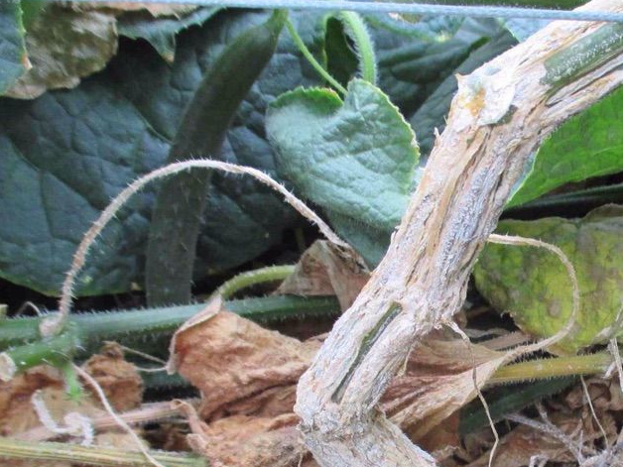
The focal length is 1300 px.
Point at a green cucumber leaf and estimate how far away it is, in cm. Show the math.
Position in the image: (347, 159)
Edges: (302, 87), (393, 228)
Apparent size = sqrt((393 - 302)**2 + (228 - 87)**2) = 168 px
Real size ~ 5.3 cm
Depth = focal length * real size / apparent size = 1300 * 5.3 / 168 = 41.0 cm
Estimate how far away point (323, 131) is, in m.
0.42
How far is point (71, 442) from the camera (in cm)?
42.2
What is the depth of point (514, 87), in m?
0.31
